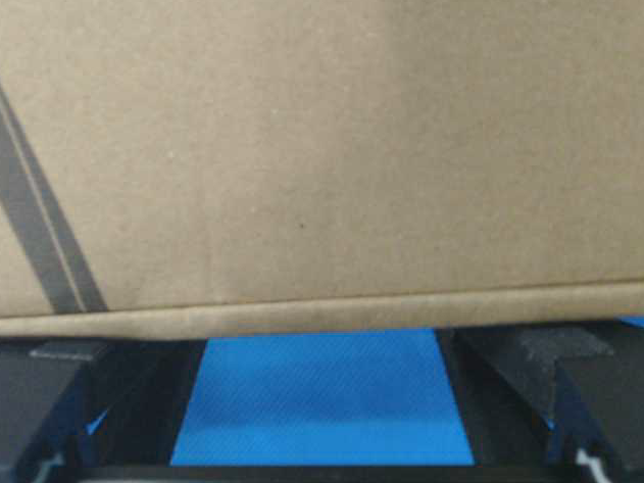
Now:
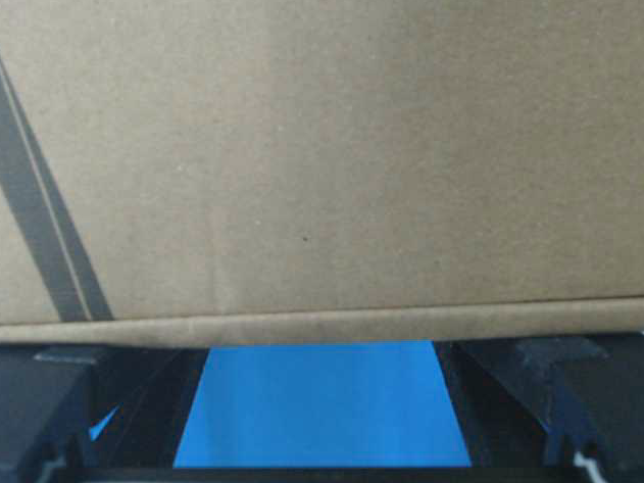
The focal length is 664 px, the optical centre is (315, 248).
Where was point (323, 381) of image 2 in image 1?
out of view
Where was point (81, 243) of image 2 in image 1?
moved
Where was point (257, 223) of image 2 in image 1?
moved
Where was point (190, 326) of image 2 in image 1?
moved
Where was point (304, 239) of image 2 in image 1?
moved
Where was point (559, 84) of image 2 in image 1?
moved
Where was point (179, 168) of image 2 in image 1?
moved
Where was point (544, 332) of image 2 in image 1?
moved
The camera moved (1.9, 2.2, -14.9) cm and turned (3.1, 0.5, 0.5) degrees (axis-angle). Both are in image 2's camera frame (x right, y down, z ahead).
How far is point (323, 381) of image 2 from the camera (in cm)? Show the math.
Same point in image 1: out of view, so can't triangulate
Estimated depth ≈ 35.5 cm
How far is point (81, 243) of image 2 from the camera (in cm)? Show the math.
Same point in image 1: it moved, so can't triangulate
Estimated depth ≈ 9.6 cm
